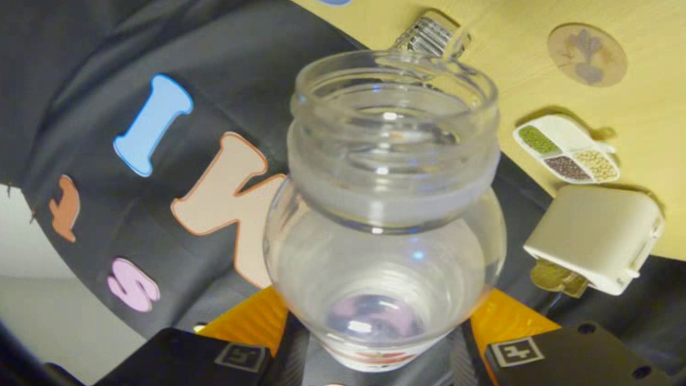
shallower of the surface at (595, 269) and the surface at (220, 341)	surface at (220, 341)
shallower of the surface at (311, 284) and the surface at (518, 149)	surface at (311, 284)
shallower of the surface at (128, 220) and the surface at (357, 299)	surface at (357, 299)
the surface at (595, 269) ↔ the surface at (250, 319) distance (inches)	15.5
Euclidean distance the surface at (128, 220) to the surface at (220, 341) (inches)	35.1
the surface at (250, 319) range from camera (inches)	4.0
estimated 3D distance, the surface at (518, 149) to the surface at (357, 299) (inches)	21.1
